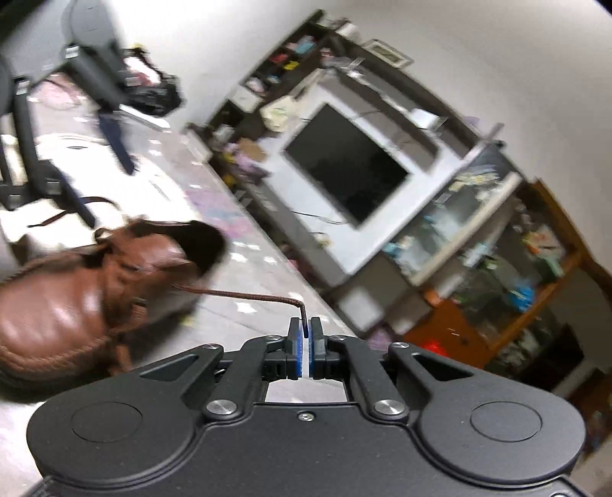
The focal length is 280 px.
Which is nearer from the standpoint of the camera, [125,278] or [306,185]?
[125,278]

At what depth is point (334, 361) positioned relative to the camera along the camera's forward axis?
9.0 centimetres

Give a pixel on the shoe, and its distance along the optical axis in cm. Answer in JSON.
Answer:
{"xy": [76, 301], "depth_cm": 12.1}

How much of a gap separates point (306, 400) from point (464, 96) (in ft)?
7.86

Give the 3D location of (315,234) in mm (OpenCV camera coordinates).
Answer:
(70, -170, 2448)

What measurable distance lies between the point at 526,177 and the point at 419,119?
0.99 metres

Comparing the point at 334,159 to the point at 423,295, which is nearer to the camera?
the point at 423,295

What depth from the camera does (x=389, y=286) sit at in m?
2.10

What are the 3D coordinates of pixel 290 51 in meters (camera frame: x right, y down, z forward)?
(-0.162, -1.867, 2.132)

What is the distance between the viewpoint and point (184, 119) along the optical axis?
2.17m

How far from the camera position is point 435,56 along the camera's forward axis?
1795 millimetres

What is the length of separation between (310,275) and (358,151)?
112.3 cm

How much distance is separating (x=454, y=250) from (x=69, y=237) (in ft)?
6.30

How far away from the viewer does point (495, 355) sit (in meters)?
1.96

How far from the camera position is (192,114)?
2.20 meters

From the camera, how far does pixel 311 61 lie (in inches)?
84.09

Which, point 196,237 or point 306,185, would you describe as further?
point 306,185

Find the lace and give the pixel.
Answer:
[244, 295]

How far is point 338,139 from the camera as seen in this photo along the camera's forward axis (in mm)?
2291
